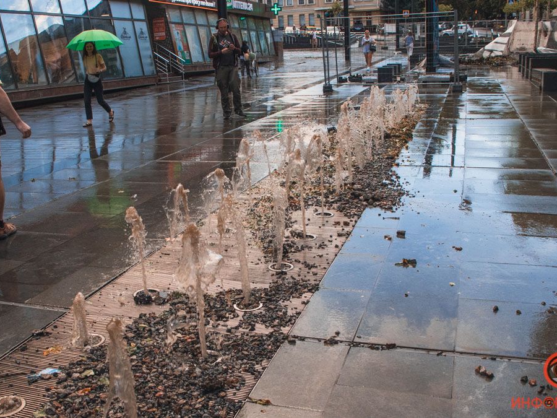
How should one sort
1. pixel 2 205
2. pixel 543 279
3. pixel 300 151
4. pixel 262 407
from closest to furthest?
pixel 262 407 < pixel 543 279 < pixel 2 205 < pixel 300 151

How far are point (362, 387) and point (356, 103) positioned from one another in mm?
12078

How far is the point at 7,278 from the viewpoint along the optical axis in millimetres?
4534

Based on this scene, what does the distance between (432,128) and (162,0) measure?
20829mm

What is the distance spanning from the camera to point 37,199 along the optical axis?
272 inches

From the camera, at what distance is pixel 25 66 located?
763 inches

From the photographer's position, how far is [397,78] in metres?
20.5

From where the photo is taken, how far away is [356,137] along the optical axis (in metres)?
8.28

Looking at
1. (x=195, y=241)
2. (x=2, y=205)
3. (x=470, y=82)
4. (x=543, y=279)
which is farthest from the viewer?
(x=470, y=82)

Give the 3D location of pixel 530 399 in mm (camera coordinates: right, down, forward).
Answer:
(1150, 870, 2835)

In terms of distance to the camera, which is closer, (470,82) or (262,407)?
(262,407)

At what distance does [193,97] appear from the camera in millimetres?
19087

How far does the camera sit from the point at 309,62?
1475 inches

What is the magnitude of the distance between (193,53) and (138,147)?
2238cm

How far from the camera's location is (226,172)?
779cm

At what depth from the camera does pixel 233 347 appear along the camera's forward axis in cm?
342

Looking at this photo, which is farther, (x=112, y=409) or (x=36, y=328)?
(x=36, y=328)

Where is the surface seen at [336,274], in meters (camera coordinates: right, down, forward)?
(0.42, 0.47, 4.43)

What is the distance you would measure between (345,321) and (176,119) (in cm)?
1082

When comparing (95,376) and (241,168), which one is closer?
(95,376)

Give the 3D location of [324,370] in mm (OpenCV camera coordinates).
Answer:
(236, 825, 3147)

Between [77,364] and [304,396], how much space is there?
1259mm

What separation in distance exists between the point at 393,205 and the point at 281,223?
1.74 meters
